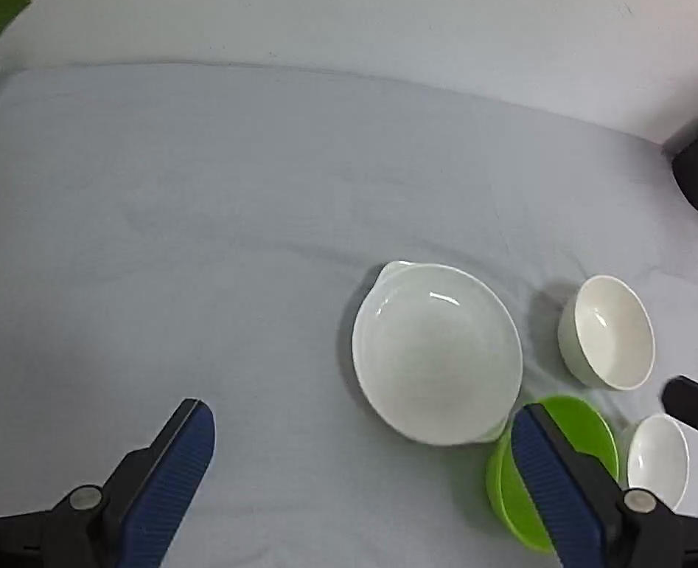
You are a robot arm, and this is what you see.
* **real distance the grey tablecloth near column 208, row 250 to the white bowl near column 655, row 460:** 481mm
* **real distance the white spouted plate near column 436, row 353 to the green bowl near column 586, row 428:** 147mm
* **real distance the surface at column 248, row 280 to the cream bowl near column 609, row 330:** 362mm
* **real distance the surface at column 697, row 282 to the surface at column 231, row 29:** 667mm
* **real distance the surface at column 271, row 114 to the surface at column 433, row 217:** 186mm
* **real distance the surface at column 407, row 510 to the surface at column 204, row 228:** 272mm
